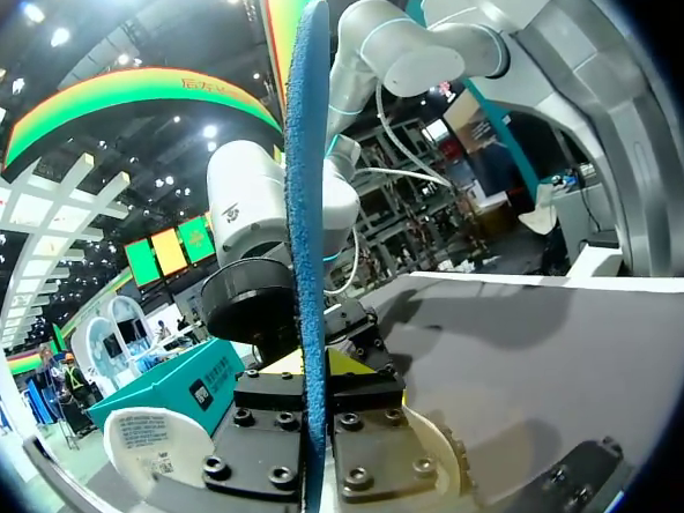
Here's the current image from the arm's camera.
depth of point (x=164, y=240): 5.6 metres
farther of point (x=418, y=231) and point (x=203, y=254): Point (x=203, y=254)
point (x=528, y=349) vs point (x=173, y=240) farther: Point (x=173, y=240)
